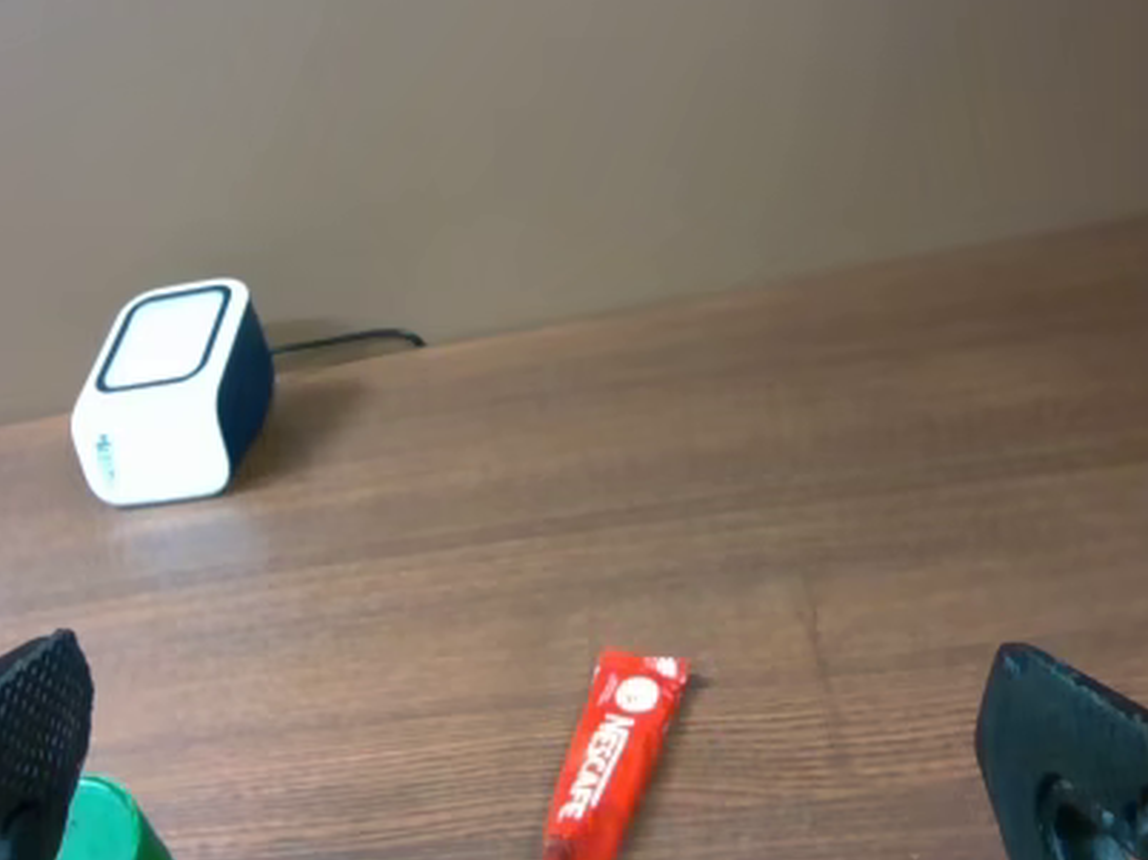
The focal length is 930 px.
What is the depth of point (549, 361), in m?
0.593
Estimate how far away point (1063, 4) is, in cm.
54.2
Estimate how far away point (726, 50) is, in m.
0.559
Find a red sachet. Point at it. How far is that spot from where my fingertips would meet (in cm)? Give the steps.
Where the fingertips would meet: pixel (532, 685), depth ≈ 9.5 cm
Red sachet: pixel (641, 681), depth ≈ 32.7 cm
Forward = object depth - fingertip depth = 32.7 - 9.5 = 23.2 cm
Right of the fingertips ≈ 3.8 cm
Down from the fingertips ≈ 8.4 cm
Total distance = √(forward² + right² + down²) = √(23.2² + 3.8² + 8.4²) = 25.0 cm
